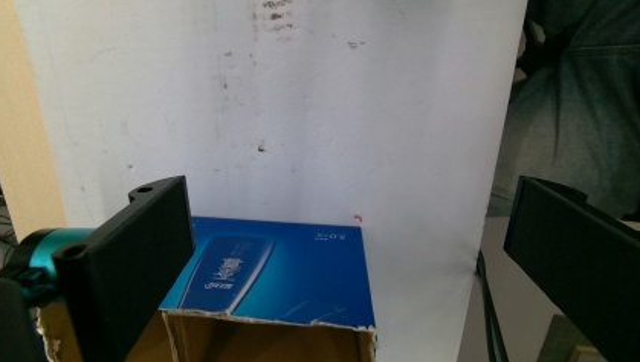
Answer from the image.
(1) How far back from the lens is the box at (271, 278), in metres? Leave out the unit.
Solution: 0.282
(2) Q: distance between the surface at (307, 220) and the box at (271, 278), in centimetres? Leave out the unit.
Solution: 11.6
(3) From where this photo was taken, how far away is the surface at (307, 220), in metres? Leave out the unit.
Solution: 0.388
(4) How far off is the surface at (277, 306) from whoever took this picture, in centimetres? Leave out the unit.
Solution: 24.9
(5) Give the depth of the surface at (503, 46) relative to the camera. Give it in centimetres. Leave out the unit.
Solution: 32.3
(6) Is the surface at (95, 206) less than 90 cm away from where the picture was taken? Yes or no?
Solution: Yes.
